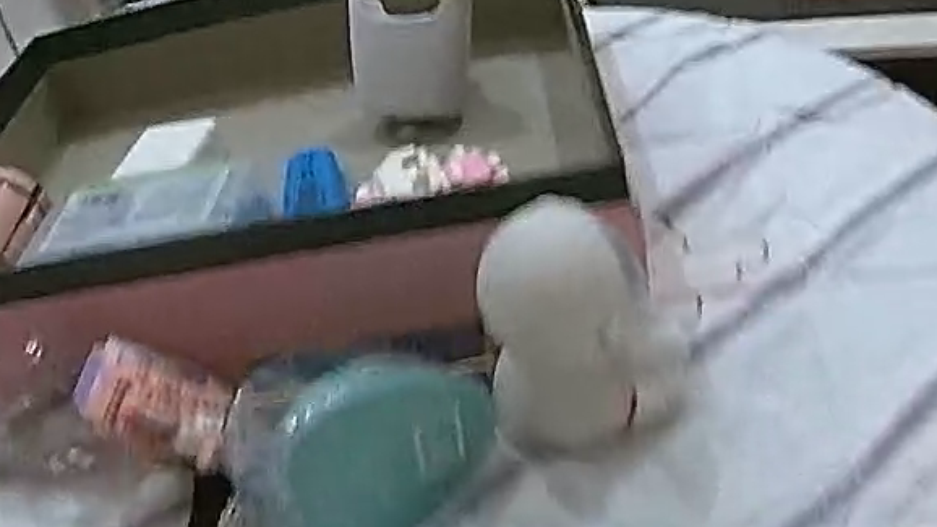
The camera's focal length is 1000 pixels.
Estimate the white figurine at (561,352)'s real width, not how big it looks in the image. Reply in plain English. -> Roughly 4.3 cm.
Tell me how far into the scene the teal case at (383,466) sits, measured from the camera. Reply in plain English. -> Around 25.0 cm.
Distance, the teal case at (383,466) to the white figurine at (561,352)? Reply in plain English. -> ~5.3 cm
